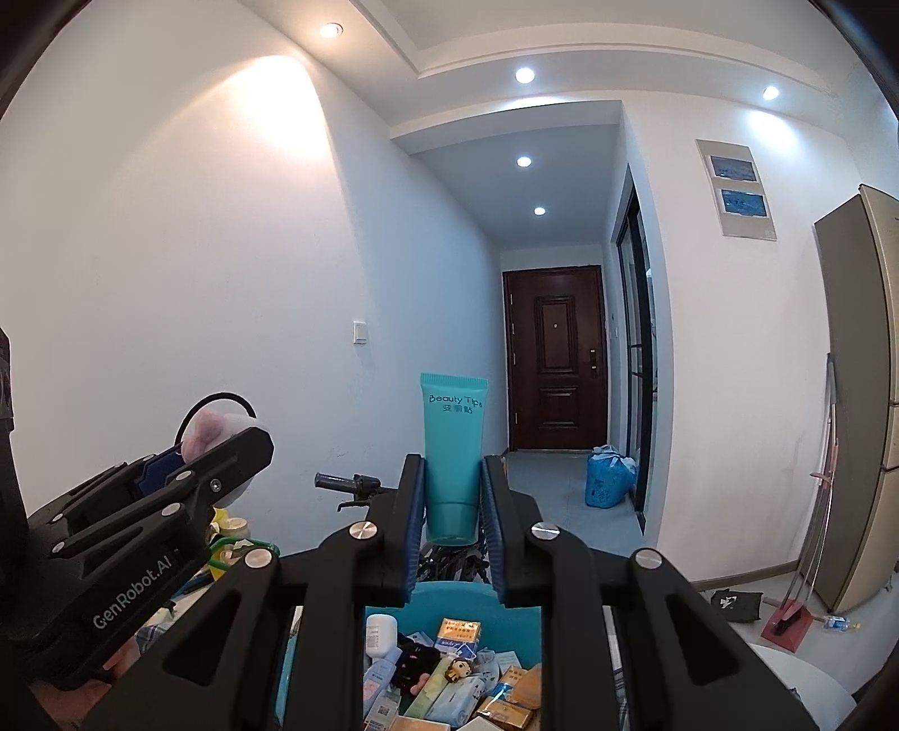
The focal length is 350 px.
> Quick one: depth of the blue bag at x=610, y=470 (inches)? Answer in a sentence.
The z-distance from the camera to the blue bag at x=610, y=470 is 90.2 inches.
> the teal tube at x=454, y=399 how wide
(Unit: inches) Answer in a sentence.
Side to side, the width of the teal tube at x=454, y=399 is about 0.8 inches.
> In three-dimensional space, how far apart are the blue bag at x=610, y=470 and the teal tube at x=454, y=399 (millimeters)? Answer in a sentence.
The segment joining the blue bag at x=610, y=470 and the teal tube at x=454, y=399 has a length of 2568 millimeters.
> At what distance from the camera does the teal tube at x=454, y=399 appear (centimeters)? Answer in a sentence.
Along the camera's viewing axis, the teal tube at x=454, y=399 is 13.2 centimeters out.
